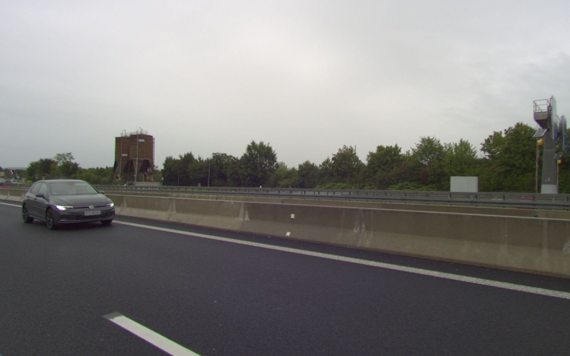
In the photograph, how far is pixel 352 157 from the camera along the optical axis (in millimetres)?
60065

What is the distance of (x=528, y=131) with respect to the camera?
186 feet

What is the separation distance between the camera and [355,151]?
6115 cm

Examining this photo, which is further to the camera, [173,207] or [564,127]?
[564,127]

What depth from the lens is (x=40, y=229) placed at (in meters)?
10.8

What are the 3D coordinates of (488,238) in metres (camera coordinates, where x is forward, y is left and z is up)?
(6.02, -3.31, -0.96)

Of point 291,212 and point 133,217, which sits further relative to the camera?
point 133,217

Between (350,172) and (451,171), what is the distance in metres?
19.3

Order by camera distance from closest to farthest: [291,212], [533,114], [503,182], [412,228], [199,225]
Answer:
[412,228] < [291,212] < [199,225] < [533,114] < [503,182]

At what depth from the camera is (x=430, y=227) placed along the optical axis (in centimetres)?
665

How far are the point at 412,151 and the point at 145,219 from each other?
6678cm

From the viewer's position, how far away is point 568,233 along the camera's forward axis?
537 centimetres

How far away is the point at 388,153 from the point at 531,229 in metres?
77.0

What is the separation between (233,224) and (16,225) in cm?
776

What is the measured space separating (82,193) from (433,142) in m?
67.0

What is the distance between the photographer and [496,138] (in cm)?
5989

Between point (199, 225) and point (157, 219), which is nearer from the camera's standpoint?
point (199, 225)

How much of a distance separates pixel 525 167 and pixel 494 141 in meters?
7.22

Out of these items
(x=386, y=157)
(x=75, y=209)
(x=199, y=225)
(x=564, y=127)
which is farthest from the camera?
(x=386, y=157)

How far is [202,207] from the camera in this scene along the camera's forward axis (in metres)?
11.0

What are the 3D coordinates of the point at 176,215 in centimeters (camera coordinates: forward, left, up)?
(1178, 354, -118)

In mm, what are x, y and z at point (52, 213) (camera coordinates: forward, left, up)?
(11121, 7197, -1080)

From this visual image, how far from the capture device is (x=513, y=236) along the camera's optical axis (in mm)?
5787
